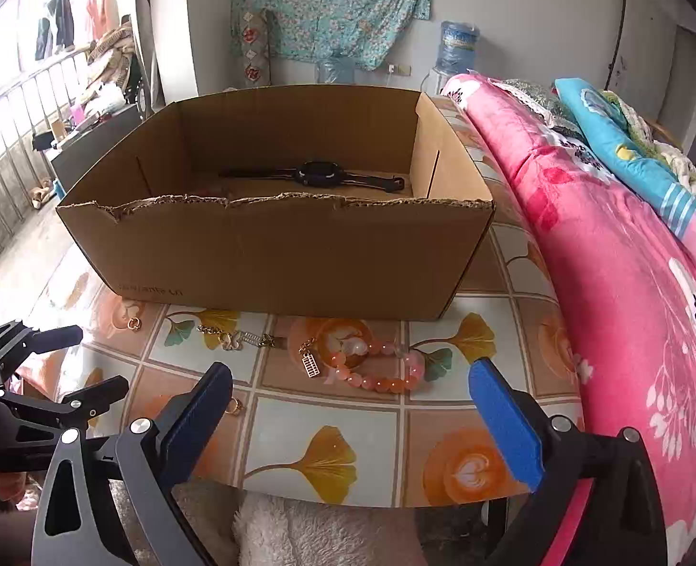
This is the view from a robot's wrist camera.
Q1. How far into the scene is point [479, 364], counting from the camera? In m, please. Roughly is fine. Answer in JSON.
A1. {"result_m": 0.10}

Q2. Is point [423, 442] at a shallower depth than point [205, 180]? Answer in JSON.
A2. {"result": true}

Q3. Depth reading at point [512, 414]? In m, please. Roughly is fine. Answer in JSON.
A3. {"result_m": 0.07}

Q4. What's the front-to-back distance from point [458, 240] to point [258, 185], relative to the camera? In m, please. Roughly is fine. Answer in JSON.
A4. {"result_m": 0.18}

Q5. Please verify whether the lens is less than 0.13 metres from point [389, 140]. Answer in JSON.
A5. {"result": false}

